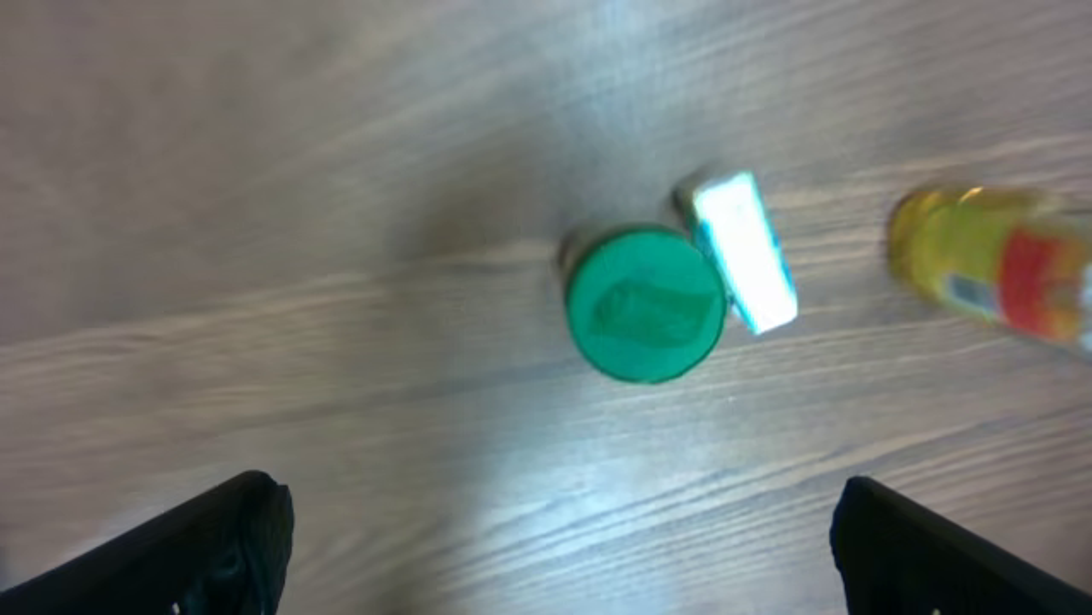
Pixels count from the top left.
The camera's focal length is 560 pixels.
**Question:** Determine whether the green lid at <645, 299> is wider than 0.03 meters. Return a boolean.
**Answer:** true

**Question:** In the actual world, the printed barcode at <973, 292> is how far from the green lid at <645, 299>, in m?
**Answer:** 0.152 meters

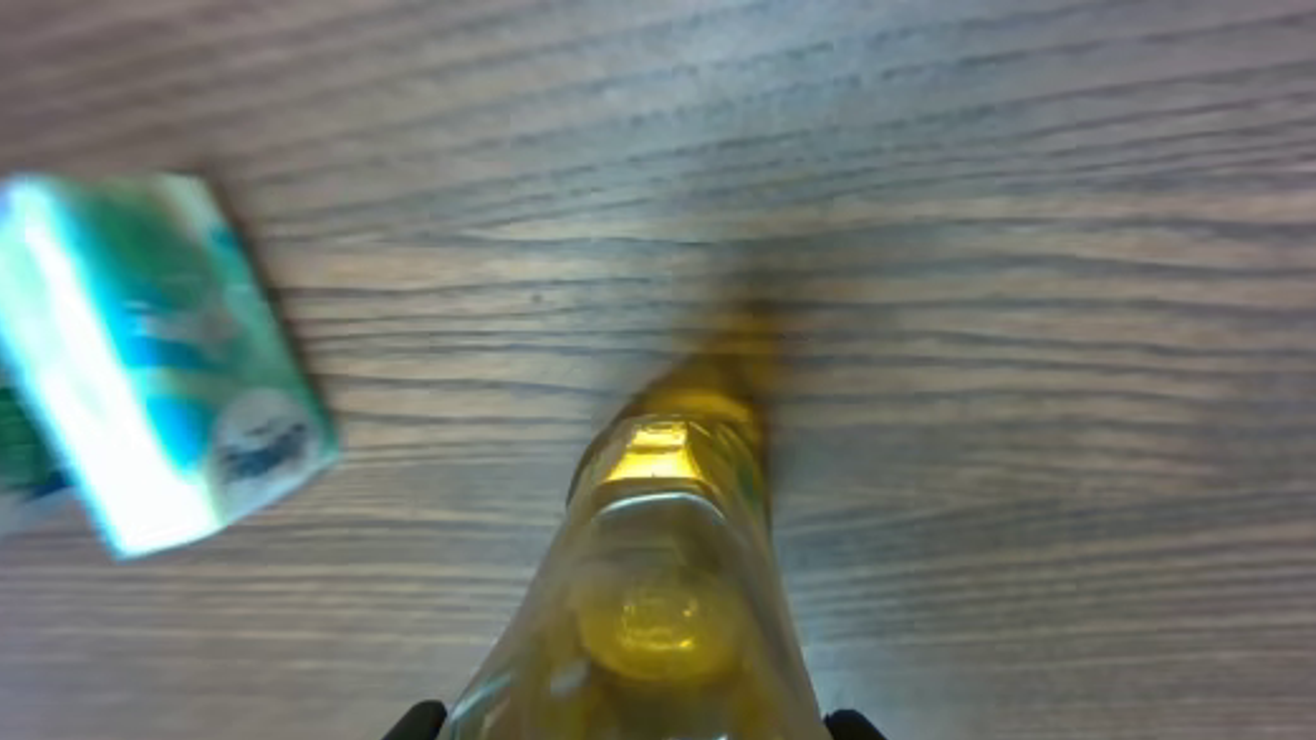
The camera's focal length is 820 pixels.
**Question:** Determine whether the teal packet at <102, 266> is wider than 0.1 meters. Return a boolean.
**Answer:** false

